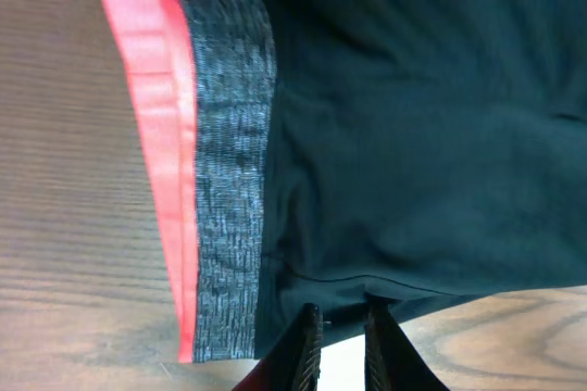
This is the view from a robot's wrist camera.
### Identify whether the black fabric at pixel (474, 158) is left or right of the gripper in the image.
Right

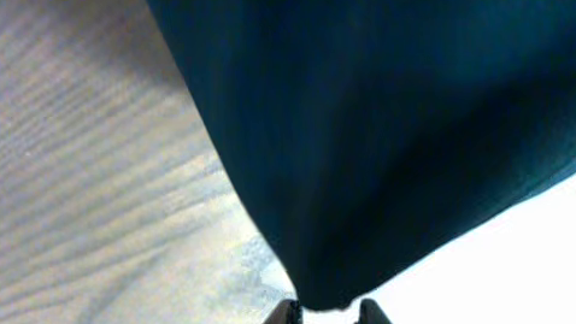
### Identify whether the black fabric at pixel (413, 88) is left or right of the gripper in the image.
Right

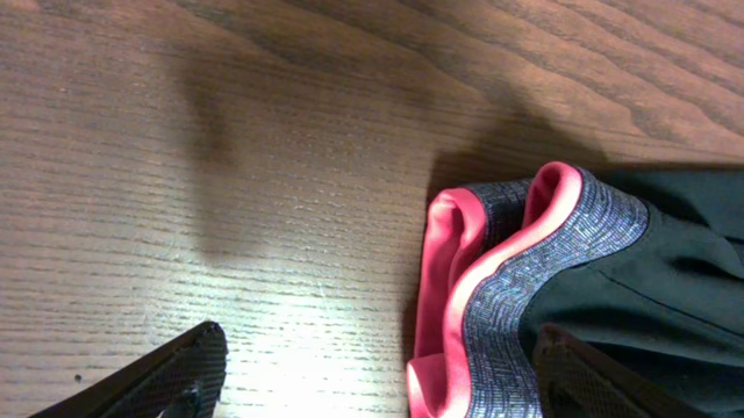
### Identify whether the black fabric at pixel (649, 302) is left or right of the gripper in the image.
Right

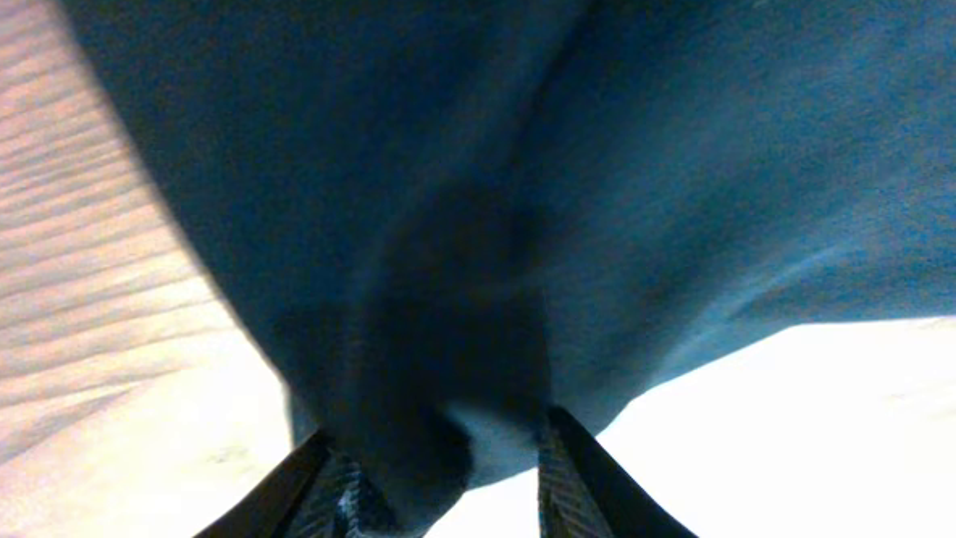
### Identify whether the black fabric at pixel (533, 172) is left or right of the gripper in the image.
Right

